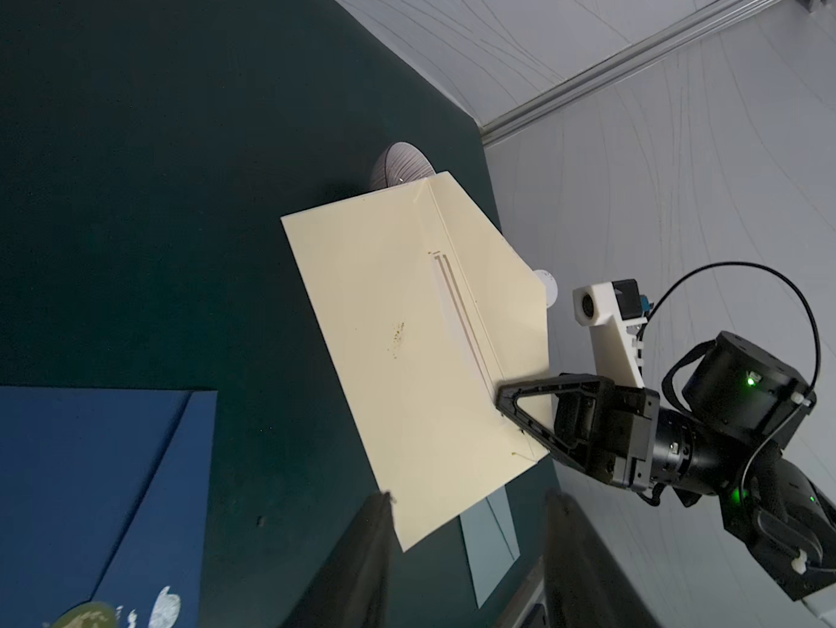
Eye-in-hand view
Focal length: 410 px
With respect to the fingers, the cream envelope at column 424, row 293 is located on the left.
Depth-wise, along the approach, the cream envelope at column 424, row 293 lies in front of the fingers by 19.2 cm.
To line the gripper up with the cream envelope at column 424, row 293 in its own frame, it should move 3.4 cm left and 4.7 cm down.
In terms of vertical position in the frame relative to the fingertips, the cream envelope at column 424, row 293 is further up.
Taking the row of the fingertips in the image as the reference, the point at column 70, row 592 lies below it.
